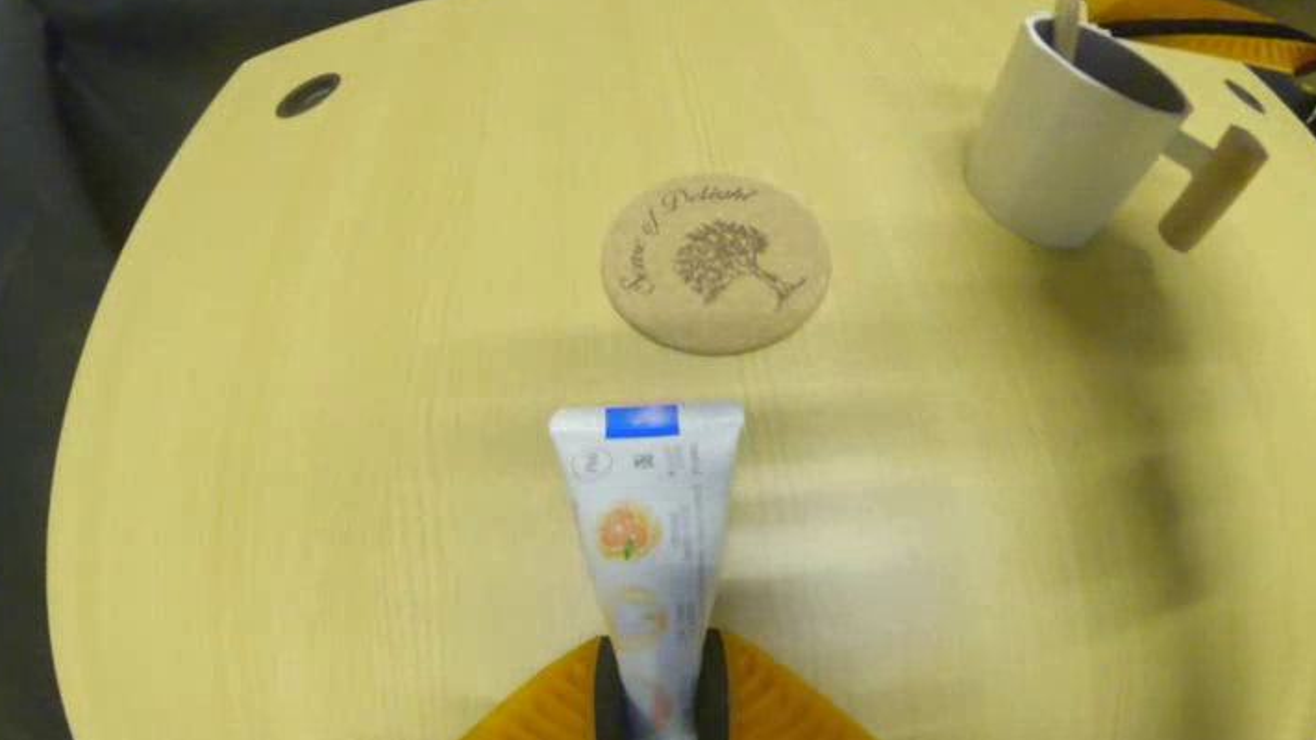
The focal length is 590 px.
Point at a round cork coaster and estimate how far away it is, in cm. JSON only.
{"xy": [717, 246], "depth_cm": 21.8}
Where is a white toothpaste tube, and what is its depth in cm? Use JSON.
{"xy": [650, 454], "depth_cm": 11.0}
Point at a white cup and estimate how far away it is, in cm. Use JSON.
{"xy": [1087, 117], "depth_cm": 14.9}
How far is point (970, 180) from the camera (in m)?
0.231
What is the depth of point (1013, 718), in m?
0.134
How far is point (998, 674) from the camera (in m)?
0.143
